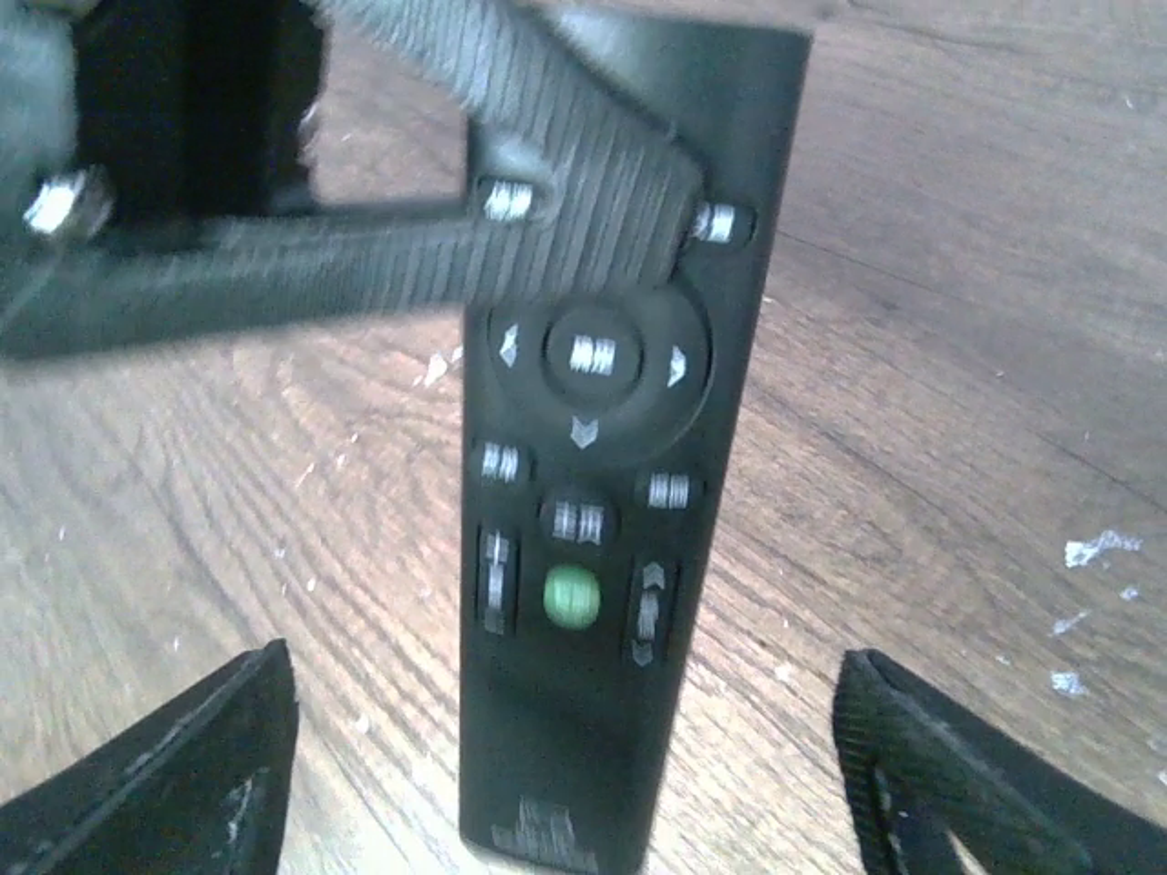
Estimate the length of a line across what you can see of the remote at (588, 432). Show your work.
Actual size ≈ 3.7 cm
Endpoints: (463, 406), (726, 461)
Size in the image = √((726 - 463)² + (461 - 406)²) = 269 px
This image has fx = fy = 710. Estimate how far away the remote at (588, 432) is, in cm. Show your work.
Distance = focal length × actual size / size in the image = 710 × 3.7 / 269 = 9.8 cm
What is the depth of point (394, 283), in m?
0.076
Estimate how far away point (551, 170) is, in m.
0.074
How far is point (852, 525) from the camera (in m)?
0.262
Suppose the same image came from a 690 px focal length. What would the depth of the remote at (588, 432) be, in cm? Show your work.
Distance = focal length × actual size / size in the image = 690 × 3.7 / 269 = 9.5 cm
